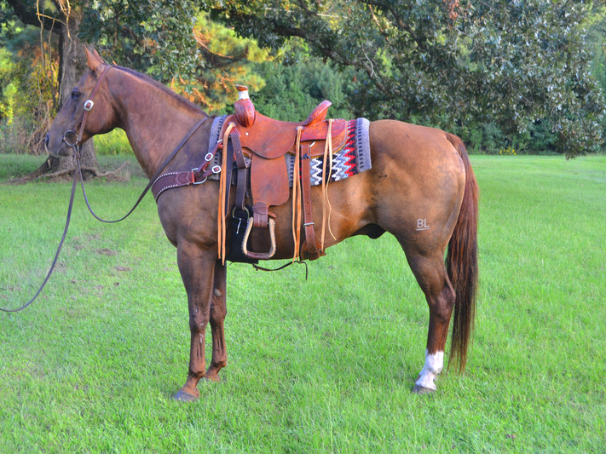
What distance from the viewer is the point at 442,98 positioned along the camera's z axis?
9995 mm

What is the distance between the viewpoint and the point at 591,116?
1078 cm

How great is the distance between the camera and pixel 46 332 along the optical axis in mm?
4162

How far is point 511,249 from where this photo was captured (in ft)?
22.7

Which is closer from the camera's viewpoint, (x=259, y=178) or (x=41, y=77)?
(x=259, y=178)

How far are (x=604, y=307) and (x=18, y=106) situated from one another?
18.0 metres

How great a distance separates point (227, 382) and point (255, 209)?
4.10ft

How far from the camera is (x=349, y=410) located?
116 inches

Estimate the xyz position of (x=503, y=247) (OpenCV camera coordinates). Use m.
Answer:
(2.88, 0.29, 7.04)

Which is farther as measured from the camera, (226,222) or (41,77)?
(41,77)

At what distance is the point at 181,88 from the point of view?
12722 mm

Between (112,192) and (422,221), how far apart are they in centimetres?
956

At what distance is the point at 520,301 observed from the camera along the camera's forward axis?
4.87m

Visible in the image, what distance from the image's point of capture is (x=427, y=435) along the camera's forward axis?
8.90 feet

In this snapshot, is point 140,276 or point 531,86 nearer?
point 140,276

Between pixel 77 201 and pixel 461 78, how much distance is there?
27.9 feet

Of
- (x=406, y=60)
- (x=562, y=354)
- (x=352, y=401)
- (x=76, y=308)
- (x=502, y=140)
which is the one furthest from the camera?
(x=502, y=140)

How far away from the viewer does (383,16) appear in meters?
10.8

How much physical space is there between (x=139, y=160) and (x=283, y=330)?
6.18 ft

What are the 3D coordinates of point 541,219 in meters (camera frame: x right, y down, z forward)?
(4.47, -0.14, 9.18)

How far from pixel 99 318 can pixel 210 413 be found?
1.99 metres

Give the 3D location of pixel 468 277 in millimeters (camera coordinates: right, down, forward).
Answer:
(1161, 353, 3432)

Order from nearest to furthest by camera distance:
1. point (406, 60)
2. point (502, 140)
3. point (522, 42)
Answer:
point (522, 42) → point (406, 60) → point (502, 140)
